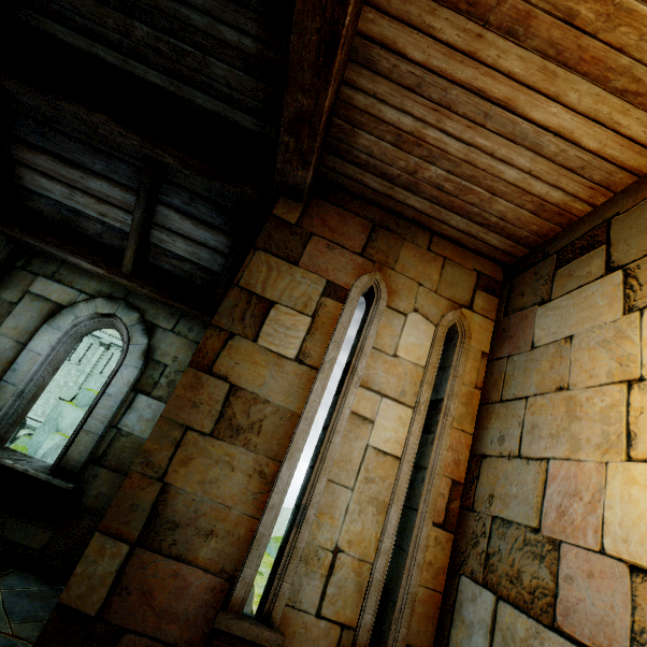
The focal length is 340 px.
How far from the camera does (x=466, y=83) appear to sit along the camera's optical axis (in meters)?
2.44

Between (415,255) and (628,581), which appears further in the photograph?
(415,255)

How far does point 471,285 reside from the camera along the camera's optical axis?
3.73m

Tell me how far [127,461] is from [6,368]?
6.00 ft

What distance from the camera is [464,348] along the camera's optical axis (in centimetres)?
340

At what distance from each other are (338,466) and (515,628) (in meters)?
1.43

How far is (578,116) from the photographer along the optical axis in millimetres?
2377

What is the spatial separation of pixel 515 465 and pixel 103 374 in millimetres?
37637

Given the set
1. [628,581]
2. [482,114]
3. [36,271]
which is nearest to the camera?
[628,581]

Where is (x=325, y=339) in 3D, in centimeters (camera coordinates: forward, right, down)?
(317, 1, 15)

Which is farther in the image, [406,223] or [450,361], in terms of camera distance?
[406,223]

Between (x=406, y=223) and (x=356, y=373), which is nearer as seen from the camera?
(x=356, y=373)

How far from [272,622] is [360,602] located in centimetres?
66

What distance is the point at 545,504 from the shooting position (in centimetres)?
218

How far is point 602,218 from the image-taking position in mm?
2768

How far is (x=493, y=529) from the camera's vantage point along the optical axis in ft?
8.16

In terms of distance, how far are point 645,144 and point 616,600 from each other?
2.78 m

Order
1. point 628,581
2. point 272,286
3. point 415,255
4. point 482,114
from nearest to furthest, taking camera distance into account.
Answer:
1. point 628,581
2. point 482,114
3. point 272,286
4. point 415,255

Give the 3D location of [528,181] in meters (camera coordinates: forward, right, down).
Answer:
(2.91, 1.73, -1.20)

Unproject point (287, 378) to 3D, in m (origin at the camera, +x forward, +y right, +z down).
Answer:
(2.98, -0.31, 0.48)

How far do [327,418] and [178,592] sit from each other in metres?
1.62

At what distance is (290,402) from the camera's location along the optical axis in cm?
292

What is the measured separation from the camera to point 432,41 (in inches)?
90.4
